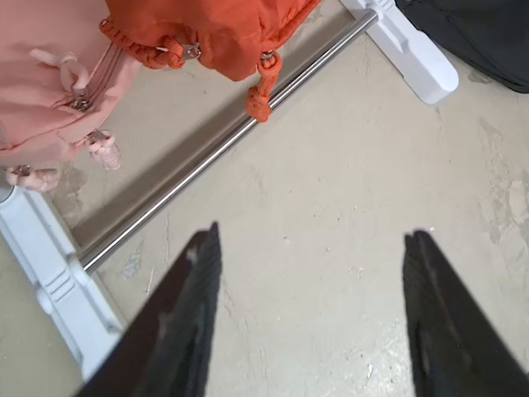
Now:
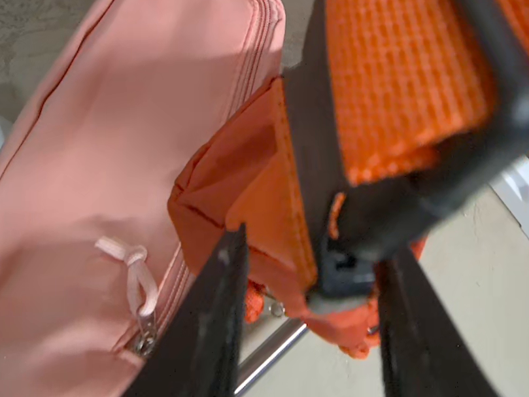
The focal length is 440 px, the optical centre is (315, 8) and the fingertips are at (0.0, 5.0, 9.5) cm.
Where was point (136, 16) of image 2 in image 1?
out of view
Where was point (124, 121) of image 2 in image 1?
out of view
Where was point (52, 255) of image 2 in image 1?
out of view
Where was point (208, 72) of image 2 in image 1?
out of view
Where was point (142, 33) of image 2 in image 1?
out of view
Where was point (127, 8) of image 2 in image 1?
out of view
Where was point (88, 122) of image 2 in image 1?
out of view
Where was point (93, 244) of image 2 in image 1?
[26, 58]
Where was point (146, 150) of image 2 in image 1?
out of view
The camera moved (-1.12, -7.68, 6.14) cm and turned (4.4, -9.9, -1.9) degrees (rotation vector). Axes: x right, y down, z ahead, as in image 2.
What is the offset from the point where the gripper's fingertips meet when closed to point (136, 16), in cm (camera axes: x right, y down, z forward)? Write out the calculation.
Match in image 1: out of view, so can't triangulate
Estimated depth ~ 30.2 cm
Right of the camera = (x - centre x) * depth / focal length = (136 - 315) * 30.2 / 440 = -12.3 cm
Down from the camera = (y - centre y) * depth / focal length = (16 - 8) * 30.2 / 440 = 0.5 cm
From the fingertips = (right, down, depth) - fingertips = (-12.3, 0.5, 30.2) - (0.0, 5.0, 9.5) = (-12.3, -4.5, 20.7) cm
Between the fingers? no
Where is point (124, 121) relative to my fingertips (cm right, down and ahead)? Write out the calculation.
Match in image 1: out of view, so can't triangulate
Estimated depth ~ 28.2 cm
Right of the camera ~ -12.3 cm
Down from the camera ~ 6.8 cm
From the fingertips = (right, down, depth) - fingertips = (-12.3, 6.8, 28.2) - (0.0, 5.0, 9.5) = (-12.3, 1.8, 18.7) cm
Between the fingers? no
